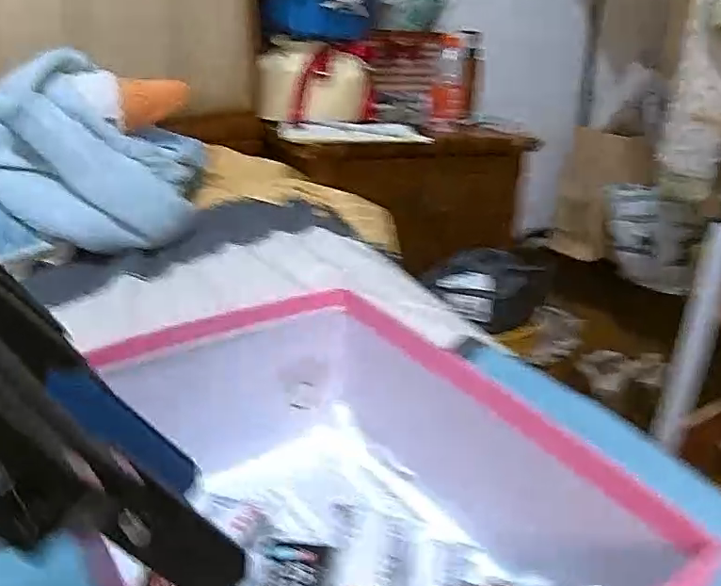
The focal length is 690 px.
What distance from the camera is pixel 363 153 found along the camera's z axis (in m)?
1.093

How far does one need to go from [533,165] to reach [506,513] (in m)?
1.519

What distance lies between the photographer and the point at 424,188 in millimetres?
1174

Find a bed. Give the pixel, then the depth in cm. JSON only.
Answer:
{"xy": [226, 264], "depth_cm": 78.8}

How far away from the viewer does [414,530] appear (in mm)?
386

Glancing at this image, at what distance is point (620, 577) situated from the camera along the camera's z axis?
0.293 metres

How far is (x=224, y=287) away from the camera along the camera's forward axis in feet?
2.396

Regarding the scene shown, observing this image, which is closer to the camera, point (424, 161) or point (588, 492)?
point (588, 492)

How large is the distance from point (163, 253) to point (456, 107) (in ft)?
2.069

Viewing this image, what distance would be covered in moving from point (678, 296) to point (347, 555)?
1497mm

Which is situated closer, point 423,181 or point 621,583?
point 621,583

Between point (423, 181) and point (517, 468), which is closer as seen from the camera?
point (517, 468)

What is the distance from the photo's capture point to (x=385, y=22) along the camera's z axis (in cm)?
130.4

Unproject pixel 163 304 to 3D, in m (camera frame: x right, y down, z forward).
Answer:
(-0.201, 0.006, 0.699)

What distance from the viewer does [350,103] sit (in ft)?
3.982

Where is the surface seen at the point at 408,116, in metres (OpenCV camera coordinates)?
(0.077, -0.314, 1.213)

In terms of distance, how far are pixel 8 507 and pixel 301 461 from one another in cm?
36.5

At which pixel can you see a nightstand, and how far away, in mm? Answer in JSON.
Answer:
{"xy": [433, 190], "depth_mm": 1185}

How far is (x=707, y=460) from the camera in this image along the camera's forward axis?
115.9cm
